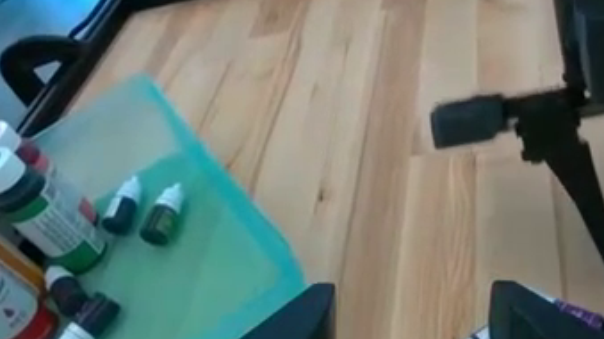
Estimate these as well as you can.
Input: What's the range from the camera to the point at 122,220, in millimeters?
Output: It's about 418 millimeters away.
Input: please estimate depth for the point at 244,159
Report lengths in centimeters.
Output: Maybe 44.2 centimeters.
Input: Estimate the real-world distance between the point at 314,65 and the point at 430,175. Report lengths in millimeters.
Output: About 179 millimeters apart.
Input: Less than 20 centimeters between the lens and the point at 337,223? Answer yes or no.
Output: No.
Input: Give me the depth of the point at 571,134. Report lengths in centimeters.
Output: It's about 24.3 centimeters away.
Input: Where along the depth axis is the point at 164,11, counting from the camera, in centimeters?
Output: 68.1 centimeters, roughly.
